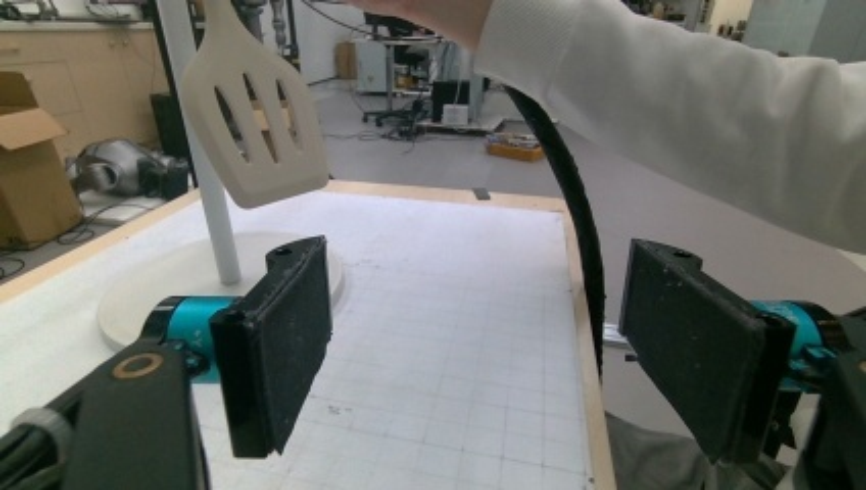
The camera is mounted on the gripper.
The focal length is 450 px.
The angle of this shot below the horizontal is 28°.
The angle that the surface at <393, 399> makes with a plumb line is 90°.
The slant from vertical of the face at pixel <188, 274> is 89°.
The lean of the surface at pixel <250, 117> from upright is 24°.
